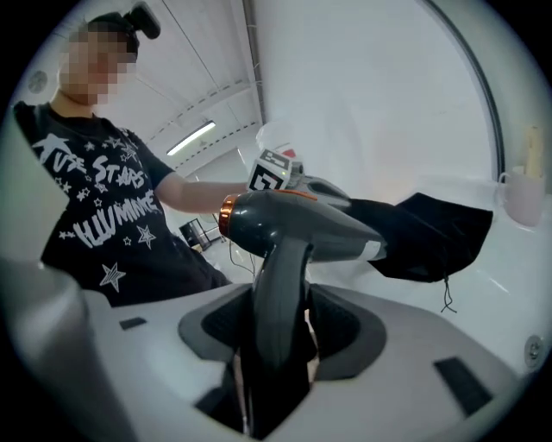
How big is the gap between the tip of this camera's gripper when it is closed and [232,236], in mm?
51

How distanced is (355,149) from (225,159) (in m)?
3.82

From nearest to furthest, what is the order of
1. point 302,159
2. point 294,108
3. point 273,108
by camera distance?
point 302,159 → point 294,108 → point 273,108

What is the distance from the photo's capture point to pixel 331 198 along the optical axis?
21.3 cm

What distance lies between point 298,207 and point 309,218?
0.044ft

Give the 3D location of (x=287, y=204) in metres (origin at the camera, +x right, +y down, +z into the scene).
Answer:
(0.009, -0.013, 0.114)

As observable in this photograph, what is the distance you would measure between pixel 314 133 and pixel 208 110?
2.24 meters

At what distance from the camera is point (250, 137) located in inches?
128.83

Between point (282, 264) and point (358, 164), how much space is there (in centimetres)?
79.9

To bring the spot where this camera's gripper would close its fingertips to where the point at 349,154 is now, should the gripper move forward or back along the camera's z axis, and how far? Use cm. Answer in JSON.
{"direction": "forward", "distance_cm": 57.3}

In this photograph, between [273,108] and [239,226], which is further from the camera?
[273,108]

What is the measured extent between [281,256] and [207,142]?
13.481 feet

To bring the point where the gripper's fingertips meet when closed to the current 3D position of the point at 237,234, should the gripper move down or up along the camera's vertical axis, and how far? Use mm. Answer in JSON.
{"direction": "up", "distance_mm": 39}

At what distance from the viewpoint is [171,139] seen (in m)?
2.03

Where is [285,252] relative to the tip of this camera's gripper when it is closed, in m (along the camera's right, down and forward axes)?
(0.014, -0.026, -0.004)

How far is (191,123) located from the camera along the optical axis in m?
1.93

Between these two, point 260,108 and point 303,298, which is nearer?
point 303,298

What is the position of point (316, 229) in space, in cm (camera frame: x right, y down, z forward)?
(3.5, 0.9, 11.2)

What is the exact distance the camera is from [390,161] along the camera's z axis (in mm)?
427

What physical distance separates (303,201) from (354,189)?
0.86 m

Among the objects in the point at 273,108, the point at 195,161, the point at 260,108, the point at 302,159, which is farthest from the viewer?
the point at 195,161

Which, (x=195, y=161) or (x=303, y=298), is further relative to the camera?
(x=195, y=161)

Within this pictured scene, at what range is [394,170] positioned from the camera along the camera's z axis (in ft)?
1.39

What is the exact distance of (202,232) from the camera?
9.883 ft

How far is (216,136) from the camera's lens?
9.726 feet

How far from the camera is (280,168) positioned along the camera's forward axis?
19.5cm

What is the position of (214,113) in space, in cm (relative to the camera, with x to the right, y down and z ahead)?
(-125.7, -210.3, 202.1)
